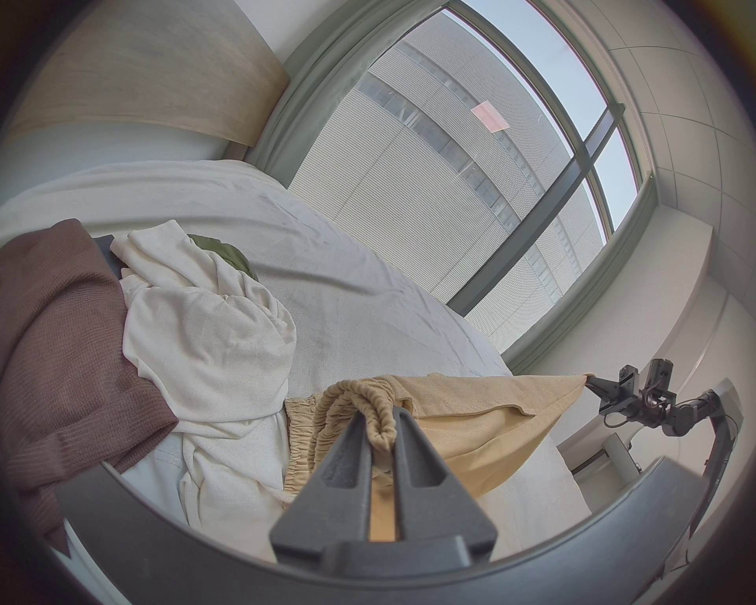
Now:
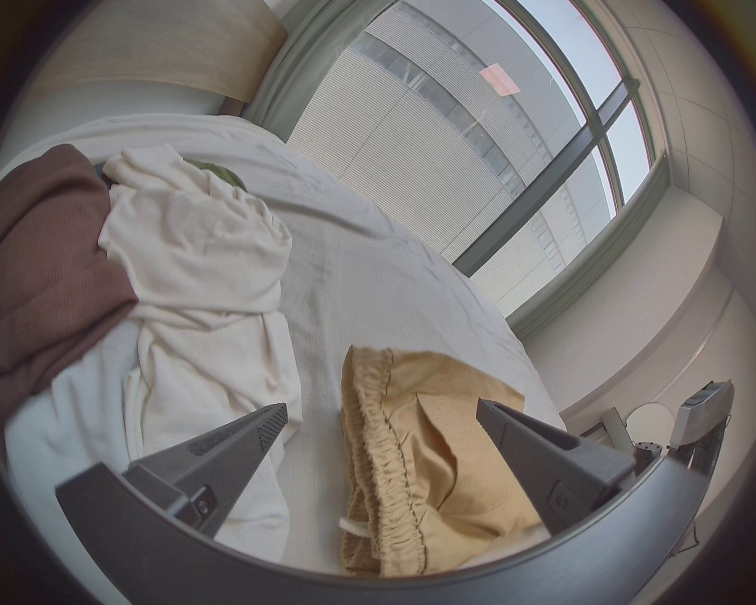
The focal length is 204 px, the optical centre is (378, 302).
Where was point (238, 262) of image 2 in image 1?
[252, 370]
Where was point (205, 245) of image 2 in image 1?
[223, 356]
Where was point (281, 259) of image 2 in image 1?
[288, 357]
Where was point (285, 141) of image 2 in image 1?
[286, 186]
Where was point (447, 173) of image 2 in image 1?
[442, 215]
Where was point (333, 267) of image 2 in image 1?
[333, 338]
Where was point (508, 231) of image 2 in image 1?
[502, 267]
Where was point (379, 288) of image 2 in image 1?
[376, 353]
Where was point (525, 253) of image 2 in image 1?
[520, 287]
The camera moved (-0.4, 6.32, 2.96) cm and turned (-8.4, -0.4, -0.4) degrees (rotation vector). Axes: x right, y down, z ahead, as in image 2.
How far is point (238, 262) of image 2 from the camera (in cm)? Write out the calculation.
In image 1: (252, 370)
Lens distortion: too large to triangulate
Depth: about 12.8 cm
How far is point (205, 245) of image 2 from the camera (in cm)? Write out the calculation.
In image 1: (223, 356)
Lens distortion: too large to triangulate
Depth: about 11.4 cm
